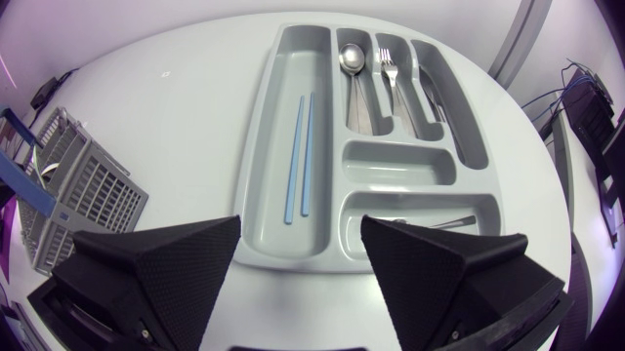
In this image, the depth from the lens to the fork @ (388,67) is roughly 12.1 inches.
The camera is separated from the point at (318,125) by 10.7 inches.
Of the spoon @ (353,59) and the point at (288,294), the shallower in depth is the point at (288,294).
